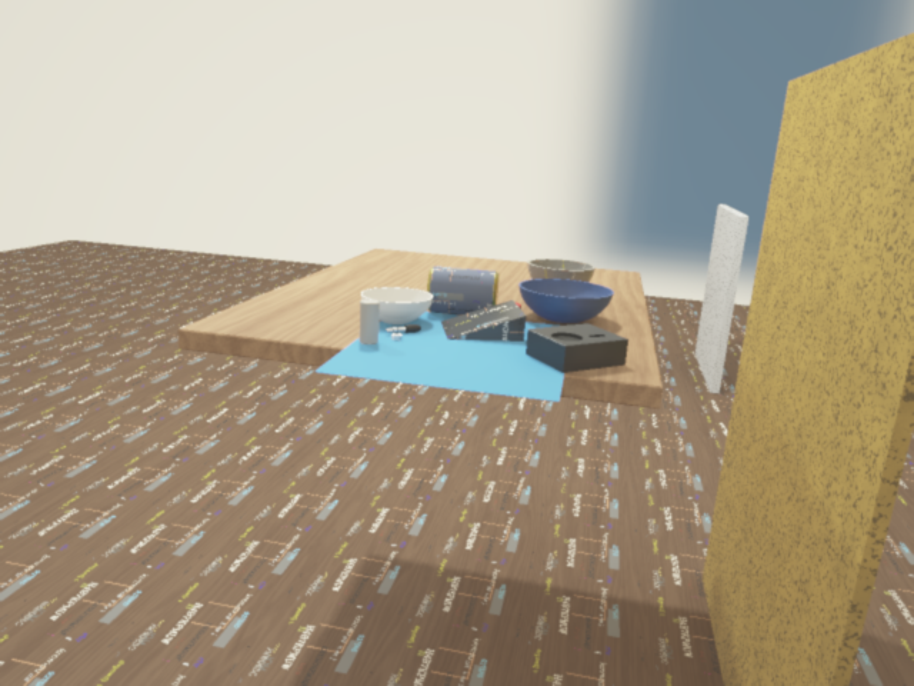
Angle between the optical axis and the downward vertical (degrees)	74 deg
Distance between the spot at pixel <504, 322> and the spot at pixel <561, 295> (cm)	25.3 centimeters
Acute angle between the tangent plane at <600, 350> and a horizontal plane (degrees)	89 deg
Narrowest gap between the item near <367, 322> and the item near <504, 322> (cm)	9.9 centimeters
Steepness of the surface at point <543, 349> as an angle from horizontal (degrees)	90 deg
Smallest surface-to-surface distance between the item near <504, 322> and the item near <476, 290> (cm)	0.9 centimeters
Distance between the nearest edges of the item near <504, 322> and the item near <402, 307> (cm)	3.0 centimeters
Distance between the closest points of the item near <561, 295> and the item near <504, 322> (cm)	3.2 centimeters
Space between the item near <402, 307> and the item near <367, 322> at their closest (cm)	6.2 centimeters
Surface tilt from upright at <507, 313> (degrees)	72 deg
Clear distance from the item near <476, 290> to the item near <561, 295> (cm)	3.3 centimeters
